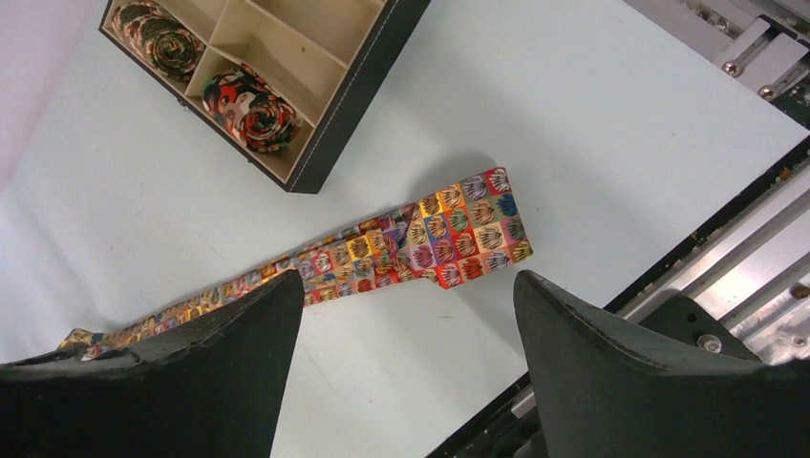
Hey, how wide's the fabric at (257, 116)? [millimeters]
Approximately 56 mm.
